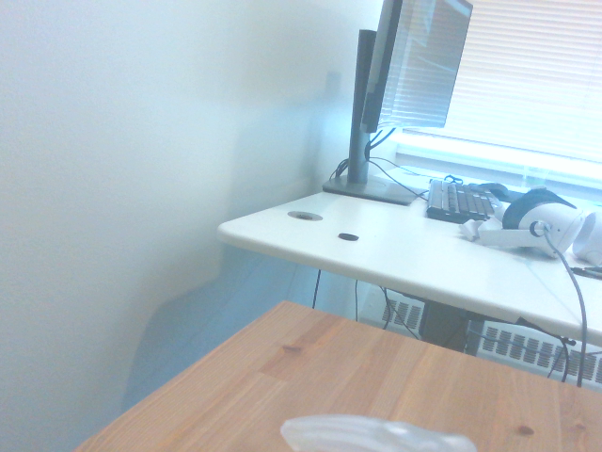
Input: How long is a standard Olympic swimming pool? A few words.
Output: 50 metres long
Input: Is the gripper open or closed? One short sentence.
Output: It can't be told from this photo, as only one pale, translucent piece shows at the bottom edge.
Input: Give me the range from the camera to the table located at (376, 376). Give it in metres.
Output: approx. 0.67 meters
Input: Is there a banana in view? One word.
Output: No
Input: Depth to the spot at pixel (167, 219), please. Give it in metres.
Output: approx. 0.97 meters
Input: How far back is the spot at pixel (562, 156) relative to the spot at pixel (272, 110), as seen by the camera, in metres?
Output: approx. 0.81 meters
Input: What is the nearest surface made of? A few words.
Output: Light brown wood
